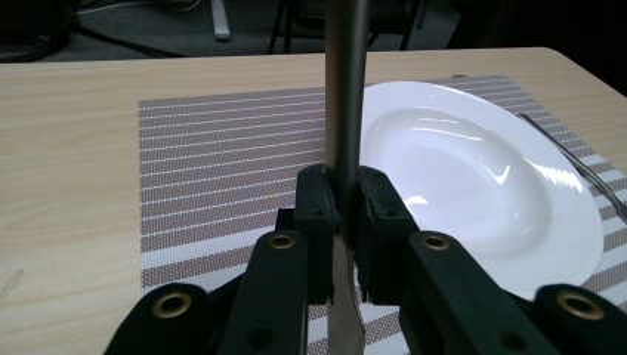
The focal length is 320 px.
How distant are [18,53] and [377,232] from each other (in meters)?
1.672

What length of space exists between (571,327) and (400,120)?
0.255 m

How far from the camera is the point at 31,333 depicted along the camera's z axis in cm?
16.2

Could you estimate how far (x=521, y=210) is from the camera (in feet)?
0.844

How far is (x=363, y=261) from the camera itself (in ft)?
0.287

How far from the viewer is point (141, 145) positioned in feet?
0.821

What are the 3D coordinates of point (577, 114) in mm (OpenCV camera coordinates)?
(330, -79, 398)

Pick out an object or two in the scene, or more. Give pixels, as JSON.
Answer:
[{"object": "knife", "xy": [348, 111]}]

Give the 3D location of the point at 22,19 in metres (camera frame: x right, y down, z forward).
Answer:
(-1.102, -0.598, 1.213)

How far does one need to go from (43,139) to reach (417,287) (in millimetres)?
287

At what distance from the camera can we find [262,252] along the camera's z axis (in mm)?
67

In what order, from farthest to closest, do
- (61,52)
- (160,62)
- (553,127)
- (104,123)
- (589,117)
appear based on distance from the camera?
(61,52)
(589,117)
(553,127)
(160,62)
(104,123)

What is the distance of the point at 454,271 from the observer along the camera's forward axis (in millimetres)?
62

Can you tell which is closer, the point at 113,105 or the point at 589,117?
the point at 113,105

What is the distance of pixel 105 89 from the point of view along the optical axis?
0.935 ft

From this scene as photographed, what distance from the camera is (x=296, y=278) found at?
6.0cm

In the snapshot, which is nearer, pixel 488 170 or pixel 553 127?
pixel 488 170

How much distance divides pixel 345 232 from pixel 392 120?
0.701 ft
